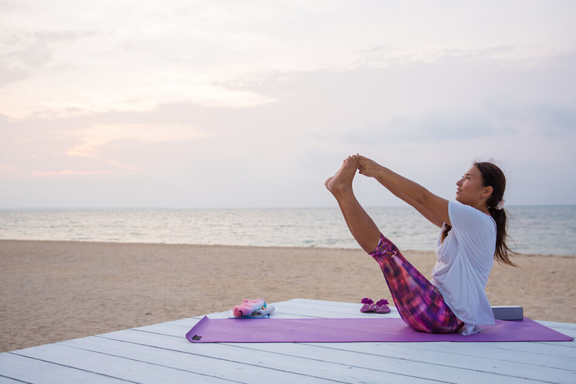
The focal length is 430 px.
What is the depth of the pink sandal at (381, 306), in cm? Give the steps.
Edges: (374, 309), (390, 309)
Real size ≈ 12.2 cm
Apparent size = 390 - 374 = 16 px
Depth = focal length · real size / apparent size = 430 · 12.2 / 16 = 327.9 cm
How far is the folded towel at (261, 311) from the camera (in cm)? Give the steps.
Edges: (250, 317), (274, 309)
Real size ≈ 18.2 cm
Apparent size = √((274 - 250)² + (317 - 309)²) = 25 px
Depth = focal length · real size / apparent size = 430 · 18.2 / 25 = 313.0 cm
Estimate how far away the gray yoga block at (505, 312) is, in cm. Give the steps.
Edges: (492, 313), (523, 313)
Real size ≈ 21.0 cm
Apparent size = 523 - 492 = 31 px
Depth = focal length · real size / apparent size = 430 · 21.0 / 31 = 291.3 cm
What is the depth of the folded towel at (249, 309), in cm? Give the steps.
Edges: (233, 315), (264, 300)
Real size ≈ 24.1 cm
Apparent size = √((264 - 233)² + (315 - 300)²) = 34 px
Depth = focal length · real size / apparent size = 430 · 24.1 / 34 = 304.8 cm
